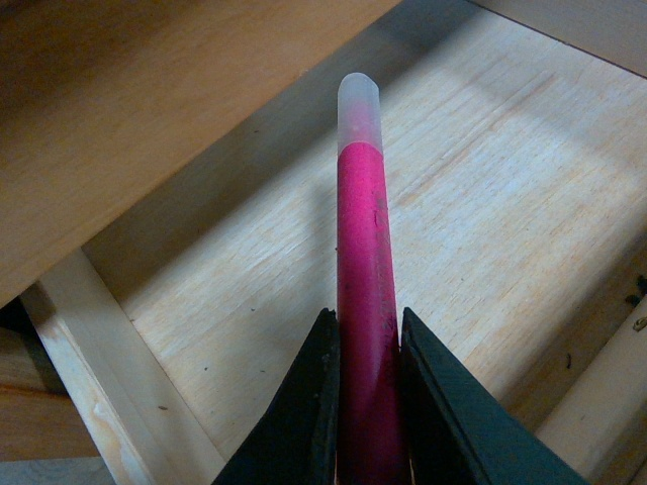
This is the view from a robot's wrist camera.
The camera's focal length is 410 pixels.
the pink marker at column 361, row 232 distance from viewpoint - 4.3 inches
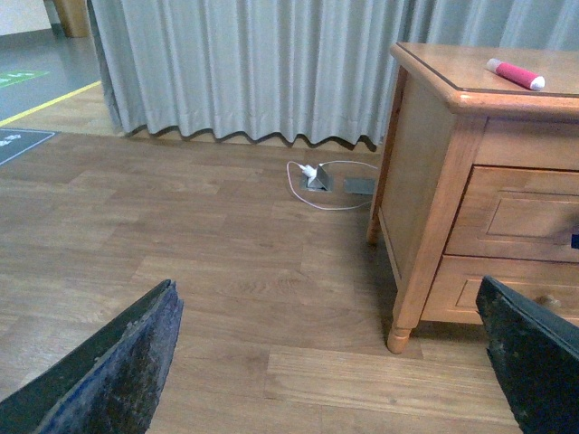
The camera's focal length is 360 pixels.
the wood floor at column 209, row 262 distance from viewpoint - 37.3 inches
